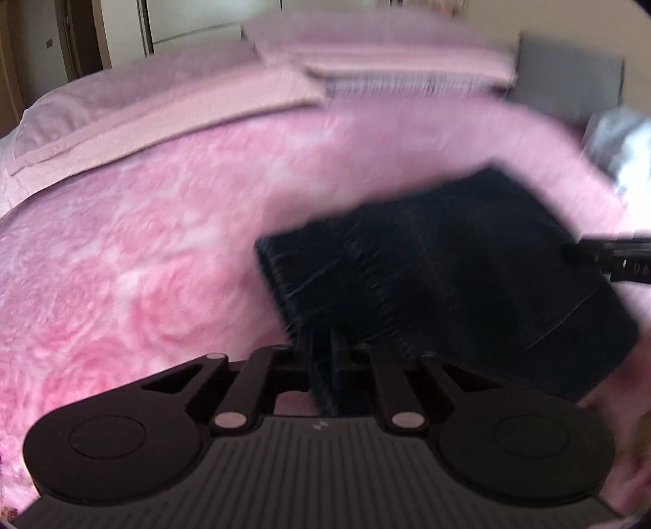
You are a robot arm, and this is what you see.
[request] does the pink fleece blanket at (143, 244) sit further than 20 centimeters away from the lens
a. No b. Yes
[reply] b. Yes
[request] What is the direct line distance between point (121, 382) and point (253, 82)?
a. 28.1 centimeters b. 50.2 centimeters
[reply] b. 50.2 centimeters
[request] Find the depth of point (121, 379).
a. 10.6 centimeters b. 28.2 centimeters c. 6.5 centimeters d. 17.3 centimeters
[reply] d. 17.3 centimeters
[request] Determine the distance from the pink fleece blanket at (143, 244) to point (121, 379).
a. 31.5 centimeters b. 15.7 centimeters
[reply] b. 15.7 centimeters
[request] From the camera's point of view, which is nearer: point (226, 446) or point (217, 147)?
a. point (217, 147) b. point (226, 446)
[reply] b. point (226, 446)
